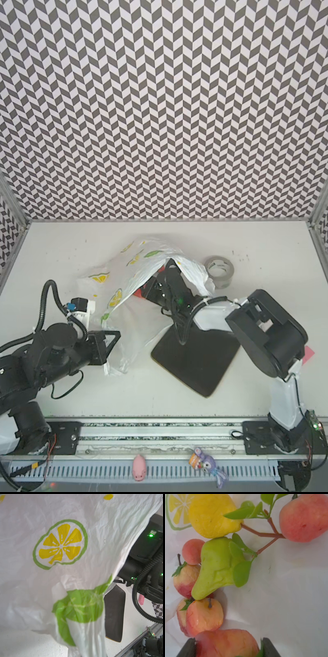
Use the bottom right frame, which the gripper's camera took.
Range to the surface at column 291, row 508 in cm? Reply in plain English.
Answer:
The camera sees the surface at column 291, row 508 at a depth of 11.6 centimeters.
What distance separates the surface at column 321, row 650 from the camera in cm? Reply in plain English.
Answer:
The depth of the surface at column 321, row 650 is 12.5 centimeters.
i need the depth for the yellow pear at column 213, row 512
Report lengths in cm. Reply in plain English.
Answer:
The estimated depth of the yellow pear at column 213, row 512 from the camera is 11.8 centimeters.
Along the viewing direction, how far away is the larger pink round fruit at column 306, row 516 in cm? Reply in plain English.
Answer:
The distance from the camera to the larger pink round fruit at column 306, row 516 is 11.2 centimeters.
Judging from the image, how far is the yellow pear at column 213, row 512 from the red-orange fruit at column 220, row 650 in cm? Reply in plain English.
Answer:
From the yellow pear at column 213, row 512 to the red-orange fruit at column 220, row 650 it is 10.8 centimeters.
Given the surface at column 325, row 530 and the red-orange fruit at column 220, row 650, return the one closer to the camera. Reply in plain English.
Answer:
Between the surface at column 325, row 530 and the red-orange fruit at column 220, row 650, the one closer to the camera is the red-orange fruit at column 220, row 650.
